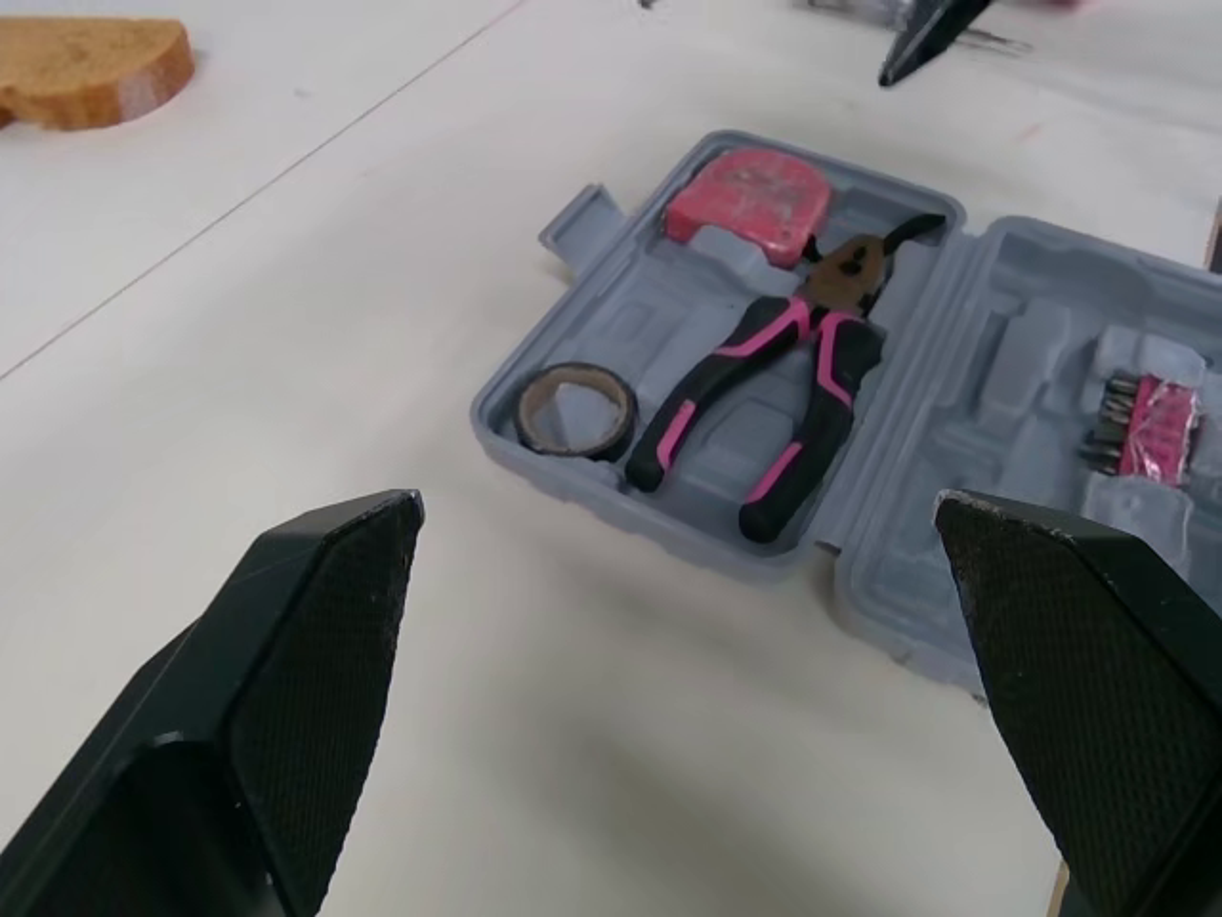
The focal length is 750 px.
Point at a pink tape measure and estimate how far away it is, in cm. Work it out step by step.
Location: (753, 193)
Edge pixels: (686, 185), (823, 220)
Size in the image = √((823 − 686)² + (220 − 185)²) = 141 px
Actual size ≈ 6.1 cm
Depth = focal length × actual size ÷ size in the image = 750 × 6.1 ÷ 141 = 32.4 cm
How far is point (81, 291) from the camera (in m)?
0.32
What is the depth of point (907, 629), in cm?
20.1
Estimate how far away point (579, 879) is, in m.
0.18
